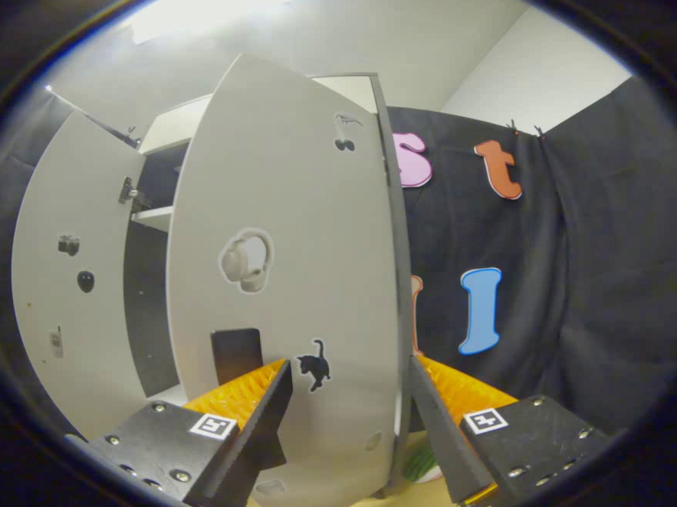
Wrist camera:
depth excess of point (458, 208) over point (403, 372) = 0.423 m.
depth excess of point (540, 370) over point (172, 170) = 0.148 m.
depth excess of point (478, 248) over point (387, 309) = 0.399 m.
point (540, 370)–point (458, 208) distance = 0.824 m.
